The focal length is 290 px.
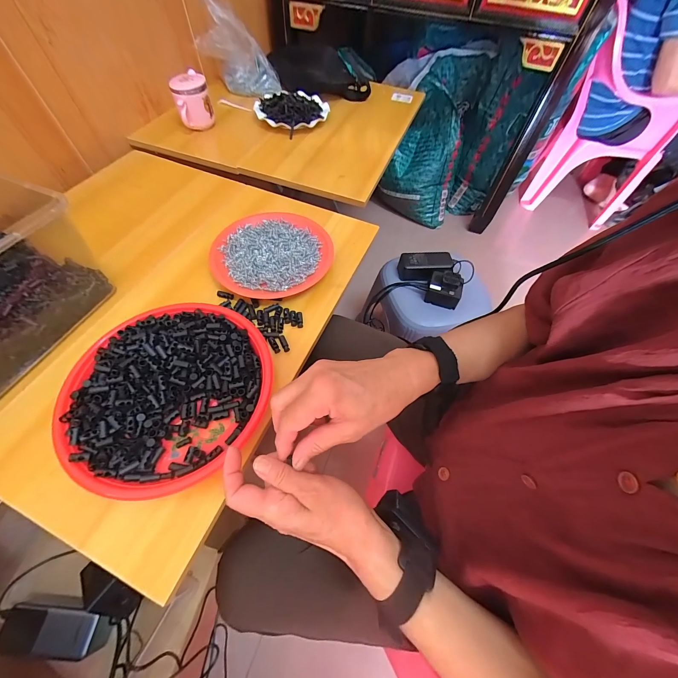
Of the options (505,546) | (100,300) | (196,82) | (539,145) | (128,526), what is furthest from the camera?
(539,145)

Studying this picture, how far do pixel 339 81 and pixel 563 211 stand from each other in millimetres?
1314

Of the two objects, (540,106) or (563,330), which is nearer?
(563,330)

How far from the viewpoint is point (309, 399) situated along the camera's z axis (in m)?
0.226

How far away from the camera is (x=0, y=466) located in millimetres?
327

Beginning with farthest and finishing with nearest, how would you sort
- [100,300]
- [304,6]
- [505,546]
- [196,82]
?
[304,6] → [196,82] → [100,300] → [505,546]

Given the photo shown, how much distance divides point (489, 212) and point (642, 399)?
131.3cm

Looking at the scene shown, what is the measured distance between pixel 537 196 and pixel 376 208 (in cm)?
79.7

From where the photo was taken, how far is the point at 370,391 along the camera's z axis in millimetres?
238

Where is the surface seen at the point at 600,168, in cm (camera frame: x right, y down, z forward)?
(133.3, -86.8, 147.4)

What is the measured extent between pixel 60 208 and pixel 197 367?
9.42 inches

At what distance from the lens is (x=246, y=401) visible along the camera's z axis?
35.2 centimetres

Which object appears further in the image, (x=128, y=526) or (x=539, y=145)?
(x=539, y=145)

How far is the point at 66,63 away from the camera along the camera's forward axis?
554 mm

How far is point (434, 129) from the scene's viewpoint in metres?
1.185

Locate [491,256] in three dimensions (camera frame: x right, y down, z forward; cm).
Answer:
(85.3, -46.2, 161.9)

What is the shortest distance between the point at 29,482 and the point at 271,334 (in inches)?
12.12

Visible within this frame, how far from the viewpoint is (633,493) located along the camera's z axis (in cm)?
18.2

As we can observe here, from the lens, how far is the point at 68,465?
0.980ft

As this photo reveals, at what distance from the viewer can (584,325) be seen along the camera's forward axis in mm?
229

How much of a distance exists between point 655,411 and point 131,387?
18.49 inches

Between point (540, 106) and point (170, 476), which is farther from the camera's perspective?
point (540, 106)

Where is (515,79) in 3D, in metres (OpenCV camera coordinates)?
(0.618, -0.908, 1.012)
